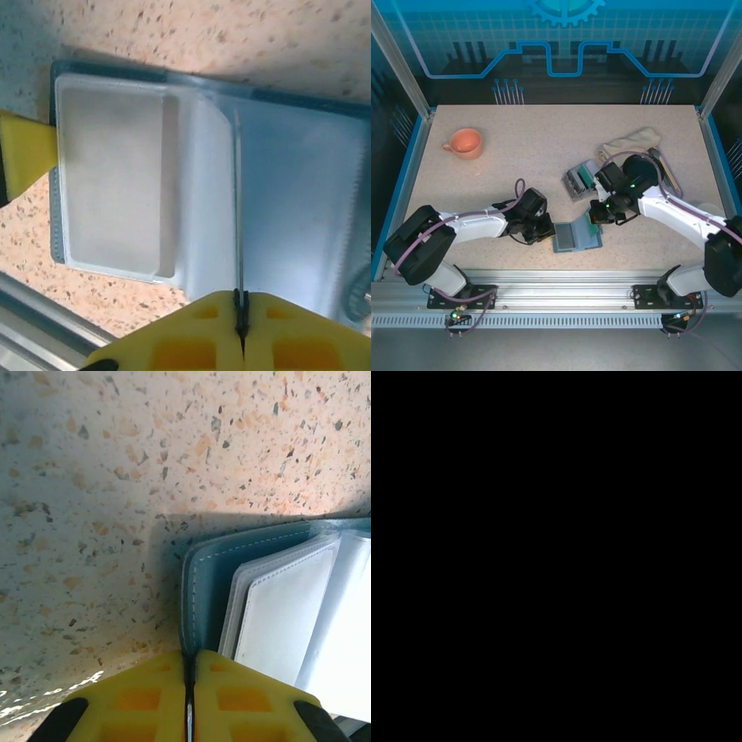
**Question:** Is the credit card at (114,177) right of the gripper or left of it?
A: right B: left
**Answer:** B

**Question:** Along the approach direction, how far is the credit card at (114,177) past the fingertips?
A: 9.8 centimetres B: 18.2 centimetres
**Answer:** A

